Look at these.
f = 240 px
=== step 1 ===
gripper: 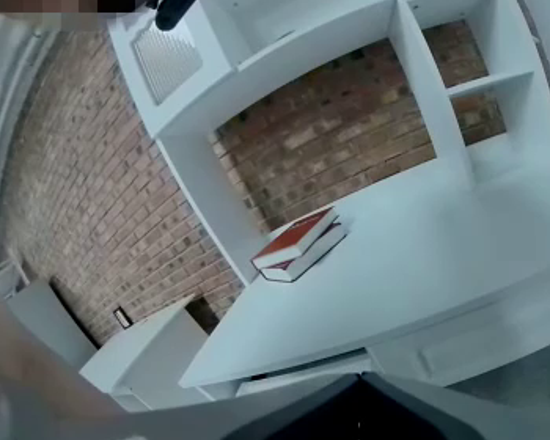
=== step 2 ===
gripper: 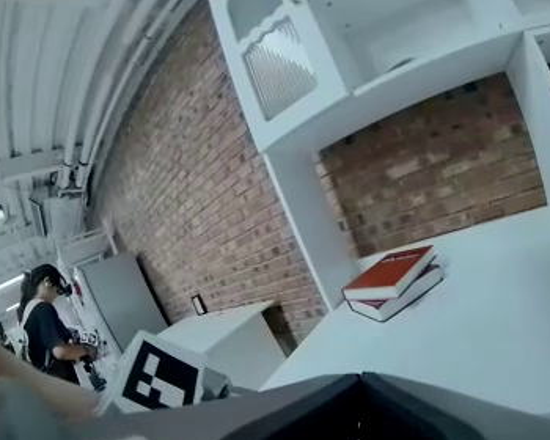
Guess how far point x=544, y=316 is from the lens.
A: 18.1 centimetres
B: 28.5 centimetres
A

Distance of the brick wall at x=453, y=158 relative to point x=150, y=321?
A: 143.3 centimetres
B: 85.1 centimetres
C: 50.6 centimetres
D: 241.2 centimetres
D

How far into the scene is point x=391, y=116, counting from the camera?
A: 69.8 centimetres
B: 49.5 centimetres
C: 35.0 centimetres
A

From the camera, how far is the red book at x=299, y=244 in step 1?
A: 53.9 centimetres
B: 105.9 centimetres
A

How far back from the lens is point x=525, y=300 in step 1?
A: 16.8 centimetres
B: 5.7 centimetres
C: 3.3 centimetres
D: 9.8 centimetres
A

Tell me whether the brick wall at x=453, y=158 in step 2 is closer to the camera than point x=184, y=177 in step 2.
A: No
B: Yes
B

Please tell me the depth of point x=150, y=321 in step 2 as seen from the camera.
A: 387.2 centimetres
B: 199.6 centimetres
B

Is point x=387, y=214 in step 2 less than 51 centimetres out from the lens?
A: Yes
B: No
B

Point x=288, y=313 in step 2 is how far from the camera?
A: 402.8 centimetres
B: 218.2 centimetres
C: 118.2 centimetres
C

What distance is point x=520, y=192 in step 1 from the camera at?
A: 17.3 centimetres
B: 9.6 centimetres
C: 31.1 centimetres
C

